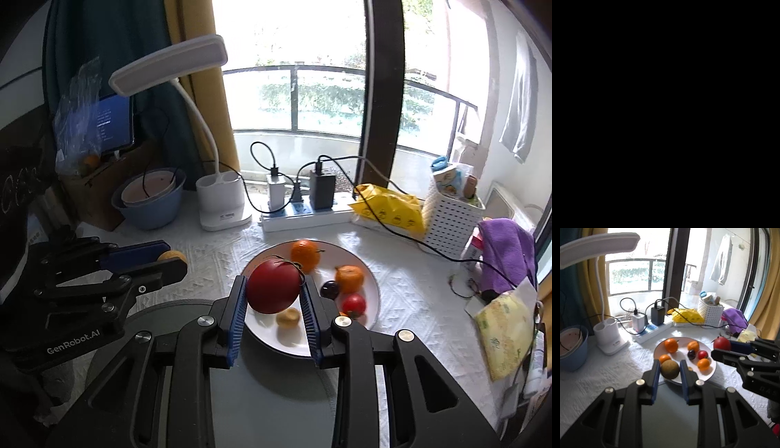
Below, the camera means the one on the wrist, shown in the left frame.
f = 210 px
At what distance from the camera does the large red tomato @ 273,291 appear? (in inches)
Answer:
I'd estimate 4.2 in.
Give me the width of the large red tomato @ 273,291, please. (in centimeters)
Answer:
Probably around 2.8 cm.
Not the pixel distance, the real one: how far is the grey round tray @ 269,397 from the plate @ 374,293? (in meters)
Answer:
It comes to 0.173 m.
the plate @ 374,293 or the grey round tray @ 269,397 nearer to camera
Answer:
Should be the grey round tray.
